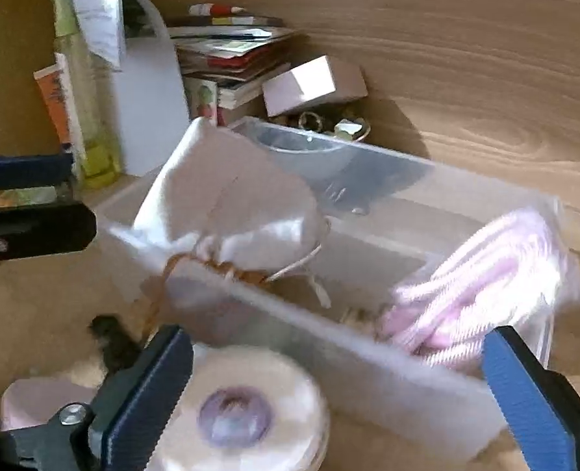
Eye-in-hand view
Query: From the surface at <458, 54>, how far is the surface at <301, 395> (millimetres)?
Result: roughly 311 millimetres
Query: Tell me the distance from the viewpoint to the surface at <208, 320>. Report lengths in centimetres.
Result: roughly 22.1 centimetres
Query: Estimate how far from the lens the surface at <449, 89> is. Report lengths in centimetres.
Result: roughly 33.2 centimetres
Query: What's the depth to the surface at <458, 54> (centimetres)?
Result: roughly 30.9 centimetres
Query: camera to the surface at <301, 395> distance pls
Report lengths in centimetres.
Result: roughly 14.6 centimetres
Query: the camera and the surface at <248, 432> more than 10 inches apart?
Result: no
